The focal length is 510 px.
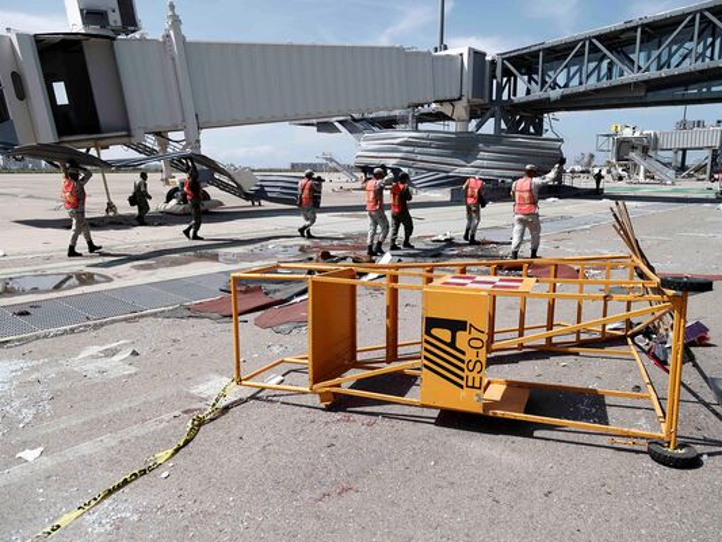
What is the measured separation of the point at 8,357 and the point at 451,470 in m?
4.60

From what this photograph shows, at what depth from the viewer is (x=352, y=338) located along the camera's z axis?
15.4ft

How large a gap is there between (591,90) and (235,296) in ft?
91.4

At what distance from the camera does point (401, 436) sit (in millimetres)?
3595

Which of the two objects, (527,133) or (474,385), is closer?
(474,385)

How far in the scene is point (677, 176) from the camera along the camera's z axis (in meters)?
61.3

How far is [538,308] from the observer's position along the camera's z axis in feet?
22.8

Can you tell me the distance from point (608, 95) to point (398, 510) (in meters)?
30.1

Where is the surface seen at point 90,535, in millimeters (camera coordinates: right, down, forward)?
(-1393, 1362, 2654)

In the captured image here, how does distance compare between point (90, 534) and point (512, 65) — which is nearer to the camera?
point (90, 534)

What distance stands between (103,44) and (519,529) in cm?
2032

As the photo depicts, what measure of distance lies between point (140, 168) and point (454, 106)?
19.7 m

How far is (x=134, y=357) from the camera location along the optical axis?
5.22 m

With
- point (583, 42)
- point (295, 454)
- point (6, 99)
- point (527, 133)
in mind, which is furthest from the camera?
point (527, 133)

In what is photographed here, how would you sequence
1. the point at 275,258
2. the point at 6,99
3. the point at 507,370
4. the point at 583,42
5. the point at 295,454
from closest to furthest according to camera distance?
1. the point at 295,454
2. the point at 507,370
3. the point at 275,258
4. the point at 6,99
5. the point at 583,42

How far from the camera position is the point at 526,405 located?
4022 millimetres

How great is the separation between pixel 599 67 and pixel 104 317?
2862 cm

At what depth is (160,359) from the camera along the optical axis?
16.8 feet

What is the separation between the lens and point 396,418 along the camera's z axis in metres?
3.89

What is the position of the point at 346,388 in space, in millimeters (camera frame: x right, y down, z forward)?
(-127, 1003, 4407)

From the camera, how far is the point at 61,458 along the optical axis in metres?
3.36

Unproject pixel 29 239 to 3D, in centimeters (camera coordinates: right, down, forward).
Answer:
(-844, -81, 1313)

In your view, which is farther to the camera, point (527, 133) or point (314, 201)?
point (527, 133)
